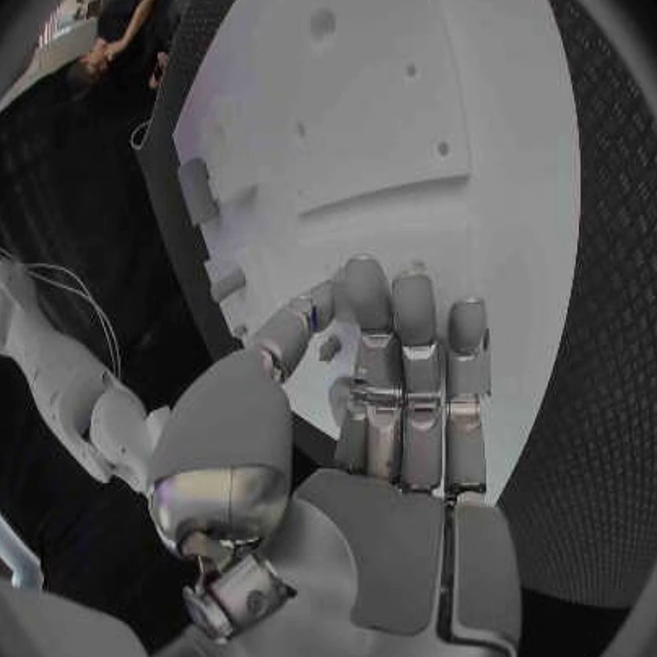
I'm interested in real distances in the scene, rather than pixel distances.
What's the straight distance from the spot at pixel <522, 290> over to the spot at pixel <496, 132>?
Close to 61 millimeters.
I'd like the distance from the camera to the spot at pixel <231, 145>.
The camera is 150 millimeters from the spot at pixel <231, 145>.
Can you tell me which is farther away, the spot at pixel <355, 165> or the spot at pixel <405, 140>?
My answer is the spot at pixel <355, 165>.
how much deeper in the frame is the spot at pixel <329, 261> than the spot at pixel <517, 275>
Just about 65 millimeters.
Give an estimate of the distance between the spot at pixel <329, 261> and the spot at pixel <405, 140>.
I get 80 millimeters.
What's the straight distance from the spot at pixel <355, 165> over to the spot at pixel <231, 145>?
approx 111 millimeters
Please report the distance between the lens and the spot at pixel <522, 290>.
That's 86 millimeters.
